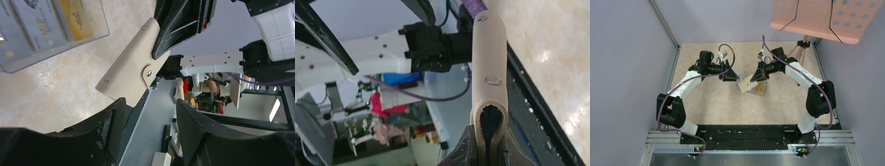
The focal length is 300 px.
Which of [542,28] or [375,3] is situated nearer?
[542,28]

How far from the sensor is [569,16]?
0.336 m

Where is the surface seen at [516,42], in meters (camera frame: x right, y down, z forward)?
(0.119, -0.066, 0.465)

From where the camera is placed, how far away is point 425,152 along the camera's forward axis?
17.585 feet

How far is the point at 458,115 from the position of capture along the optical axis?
2.692 ft

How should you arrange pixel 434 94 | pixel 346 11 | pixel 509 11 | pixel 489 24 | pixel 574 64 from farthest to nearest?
pixel 434 94, pixel 346 11, pixel 509 11, pixel 574 64, pixel 489 24

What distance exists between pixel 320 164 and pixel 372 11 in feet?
1.394

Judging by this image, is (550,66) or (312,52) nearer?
(550,66)

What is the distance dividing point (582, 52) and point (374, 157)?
5758 mm

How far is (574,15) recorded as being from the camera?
32.8 centimetres

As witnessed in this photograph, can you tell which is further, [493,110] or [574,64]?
[574,64]

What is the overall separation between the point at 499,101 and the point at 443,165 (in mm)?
33

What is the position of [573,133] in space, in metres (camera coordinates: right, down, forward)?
(0.173, 0.067, 0.367)

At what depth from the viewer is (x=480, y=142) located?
114 millimetres

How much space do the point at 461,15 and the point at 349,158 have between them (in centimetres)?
538.5

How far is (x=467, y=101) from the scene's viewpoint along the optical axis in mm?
731

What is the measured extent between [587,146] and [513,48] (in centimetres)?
20.2

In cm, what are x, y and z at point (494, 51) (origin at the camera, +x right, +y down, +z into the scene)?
(2.4, -1.4, 13.2)

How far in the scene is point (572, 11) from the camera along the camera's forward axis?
331 mm

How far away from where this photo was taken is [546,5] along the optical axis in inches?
14.82

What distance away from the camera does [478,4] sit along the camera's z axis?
0.558 meters

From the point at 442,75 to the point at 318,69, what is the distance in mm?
453

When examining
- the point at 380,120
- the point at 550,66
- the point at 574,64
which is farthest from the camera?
the point at 380,120
